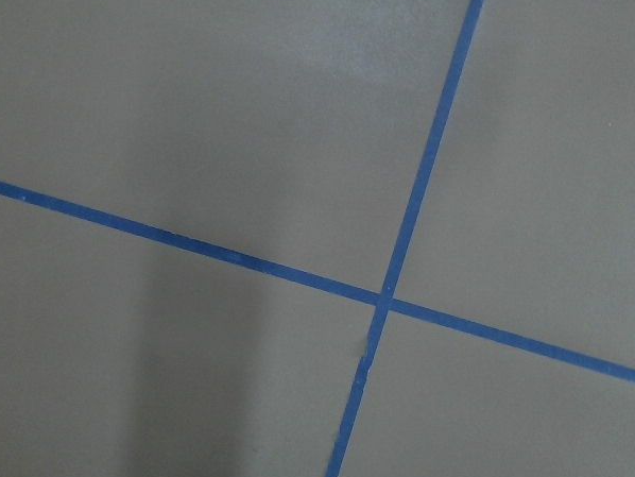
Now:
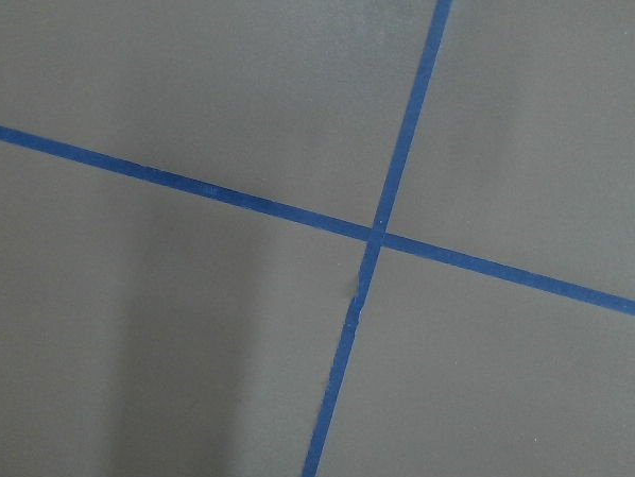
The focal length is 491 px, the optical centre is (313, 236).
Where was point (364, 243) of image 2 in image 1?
[373, 307]
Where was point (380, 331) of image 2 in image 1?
[386, 388]
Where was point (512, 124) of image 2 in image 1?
[508, 203]
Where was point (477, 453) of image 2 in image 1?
out of view
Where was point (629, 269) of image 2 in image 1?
[613, 335]
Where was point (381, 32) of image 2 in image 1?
[392, 118]
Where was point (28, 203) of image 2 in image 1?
[67, 265]
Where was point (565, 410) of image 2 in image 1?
[555, 464]
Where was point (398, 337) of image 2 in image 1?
[403, 394]
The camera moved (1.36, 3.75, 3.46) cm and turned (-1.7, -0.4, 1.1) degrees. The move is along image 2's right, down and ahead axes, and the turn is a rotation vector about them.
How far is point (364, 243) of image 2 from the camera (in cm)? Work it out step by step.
Match in image 1: (373, 307)
Lens distortion: small
With the camera's turn undone = (373, 307) rotated by (1.7, 0.4, -1.1) degrees = (377, 291)
Parallax in y = 291 - 243 = 48 px
Pixels from centre = 291 - 236 = 55 px
Depth = (focal length · move down - pixels from centre · move ahead) / parallax = (491 · 3.75 - 55 · 3.46) / 48 = (1841.25 - 190.3) / 48 = 1650.95 / 48 = 34.4 cm
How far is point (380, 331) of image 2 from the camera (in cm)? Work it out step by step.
Match in image 1: (386, 388)
Lens distortion: small
With the camera's turn undone = (386, 388) rotated by (1.7, 0.4, -1.1) degrees = (392, 371)
Parallax in y = 371 - 331 = 40 px
Pixels from centre = 371 - 236 = 135 px
Depth = (focal length · move down - pixels from centre · move ahead) / parallax = (491 · 3.75 - 135 · 3.46) / 40 = (1841.25 - 467.1) / 40 = 1374.15 / 40 = 34.4 cm
